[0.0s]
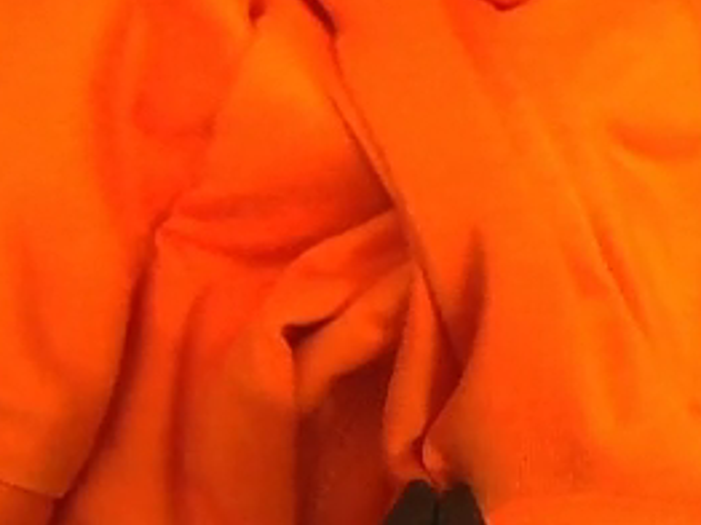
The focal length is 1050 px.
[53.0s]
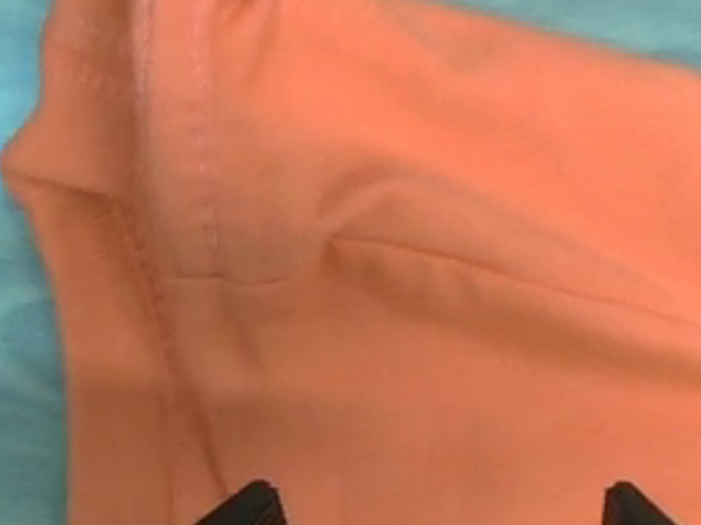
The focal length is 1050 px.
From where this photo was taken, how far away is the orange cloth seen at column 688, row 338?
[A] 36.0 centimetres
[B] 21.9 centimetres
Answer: B
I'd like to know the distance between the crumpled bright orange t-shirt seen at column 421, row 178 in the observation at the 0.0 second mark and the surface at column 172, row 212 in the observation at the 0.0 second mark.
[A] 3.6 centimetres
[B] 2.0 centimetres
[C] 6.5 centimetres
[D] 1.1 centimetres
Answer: A
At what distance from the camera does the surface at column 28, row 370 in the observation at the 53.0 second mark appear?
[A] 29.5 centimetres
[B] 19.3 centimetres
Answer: B
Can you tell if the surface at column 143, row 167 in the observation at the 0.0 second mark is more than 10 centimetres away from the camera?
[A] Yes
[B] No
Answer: A
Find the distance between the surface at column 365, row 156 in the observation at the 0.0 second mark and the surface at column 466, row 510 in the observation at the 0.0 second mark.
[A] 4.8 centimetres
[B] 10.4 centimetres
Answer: A
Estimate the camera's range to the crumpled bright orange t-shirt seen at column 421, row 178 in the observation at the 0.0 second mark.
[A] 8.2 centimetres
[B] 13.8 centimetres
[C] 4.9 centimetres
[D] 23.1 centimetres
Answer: B
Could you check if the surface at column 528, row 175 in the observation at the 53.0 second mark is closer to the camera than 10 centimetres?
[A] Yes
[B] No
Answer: B
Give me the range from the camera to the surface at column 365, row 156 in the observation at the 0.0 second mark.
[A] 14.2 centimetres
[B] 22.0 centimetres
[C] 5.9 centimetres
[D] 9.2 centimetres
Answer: A
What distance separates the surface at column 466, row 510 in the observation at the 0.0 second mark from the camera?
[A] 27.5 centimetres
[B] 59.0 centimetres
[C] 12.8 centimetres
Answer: C
